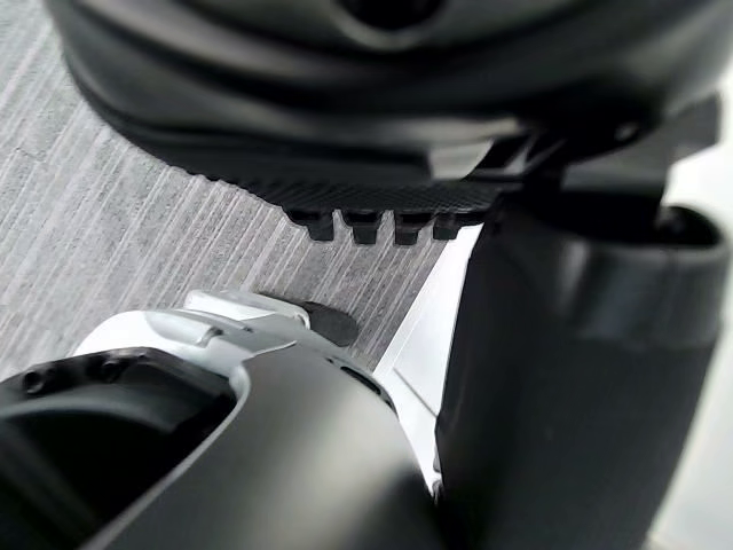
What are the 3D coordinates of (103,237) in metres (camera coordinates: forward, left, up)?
(0.540, 0.439, 0.087)

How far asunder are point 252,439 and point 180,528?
1.8 centimetres

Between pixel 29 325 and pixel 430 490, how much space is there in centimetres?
72.5

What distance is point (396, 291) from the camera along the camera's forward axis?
2.098 ft

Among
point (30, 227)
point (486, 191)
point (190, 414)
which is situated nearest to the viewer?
point (486, 191)

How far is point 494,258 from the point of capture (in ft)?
0.176

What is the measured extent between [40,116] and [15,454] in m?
0.666

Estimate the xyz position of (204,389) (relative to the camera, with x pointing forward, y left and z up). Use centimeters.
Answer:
(9.1, 4.7, -2.6)

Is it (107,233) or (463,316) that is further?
(107,233)

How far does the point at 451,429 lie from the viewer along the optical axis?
6.6 centimetres

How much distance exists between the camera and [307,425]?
6.9 cm

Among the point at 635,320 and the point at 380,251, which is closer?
the point at 635,320

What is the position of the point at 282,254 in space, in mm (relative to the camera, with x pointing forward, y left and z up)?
(592, 171, 66)

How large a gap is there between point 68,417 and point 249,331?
7.3cm

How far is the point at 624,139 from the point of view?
4.6 centimetres

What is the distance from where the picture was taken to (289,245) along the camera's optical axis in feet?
1.948

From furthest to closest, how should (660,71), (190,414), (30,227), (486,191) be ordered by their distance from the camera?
1. (30,227)
2. (190,414)
3. (486,191)
4. (660,71)

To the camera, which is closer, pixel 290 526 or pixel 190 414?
pixel 290 526

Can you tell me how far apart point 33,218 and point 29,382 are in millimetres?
628

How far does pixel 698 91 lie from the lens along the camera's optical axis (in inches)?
1.64

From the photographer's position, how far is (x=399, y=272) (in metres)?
0.638

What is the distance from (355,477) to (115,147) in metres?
0.676

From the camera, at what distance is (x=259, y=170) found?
0.199 ft
